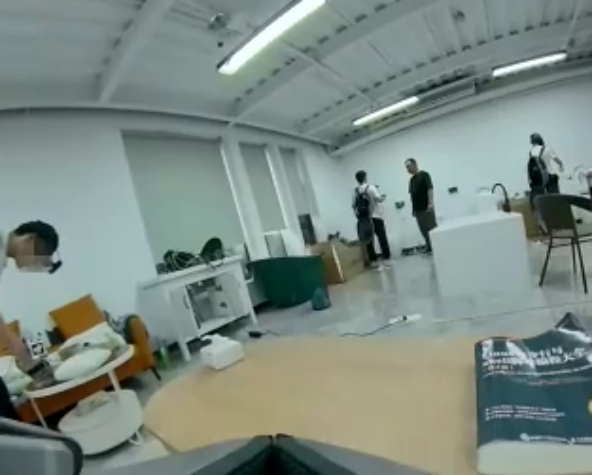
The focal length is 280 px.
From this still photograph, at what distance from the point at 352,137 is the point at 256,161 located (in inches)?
89.71

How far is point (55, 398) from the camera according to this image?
1246mm

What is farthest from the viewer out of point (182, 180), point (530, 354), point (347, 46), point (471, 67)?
point (471, 67)

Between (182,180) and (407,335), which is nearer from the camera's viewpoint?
(407,335)

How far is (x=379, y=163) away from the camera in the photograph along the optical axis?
222.28 inches

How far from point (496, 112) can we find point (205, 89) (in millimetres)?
4599

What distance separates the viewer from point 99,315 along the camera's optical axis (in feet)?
6.514

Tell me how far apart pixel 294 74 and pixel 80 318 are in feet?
11.321

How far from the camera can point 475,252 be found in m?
2.076

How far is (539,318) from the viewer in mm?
1345

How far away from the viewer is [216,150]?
13.244 ft

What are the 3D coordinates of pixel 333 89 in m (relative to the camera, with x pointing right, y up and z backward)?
(0.593, 2.294, -4.309)

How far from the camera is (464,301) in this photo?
2.009m

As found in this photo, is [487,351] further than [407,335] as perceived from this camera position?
No

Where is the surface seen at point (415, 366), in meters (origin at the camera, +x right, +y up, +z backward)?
(0.229, -0.234, -0.479)

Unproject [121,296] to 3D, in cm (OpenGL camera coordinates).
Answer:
(-165.3, -51.0, -238.0)

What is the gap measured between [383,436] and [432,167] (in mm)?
5565

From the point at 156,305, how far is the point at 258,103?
285.3 centimetres

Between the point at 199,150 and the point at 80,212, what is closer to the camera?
the point at 80,212

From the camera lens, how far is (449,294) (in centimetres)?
223.7

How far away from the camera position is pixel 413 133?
16.977 feet

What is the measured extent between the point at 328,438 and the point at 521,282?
2.296m

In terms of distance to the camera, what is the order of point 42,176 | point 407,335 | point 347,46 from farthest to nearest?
point 347,46 → point 42,176 → point 407,335
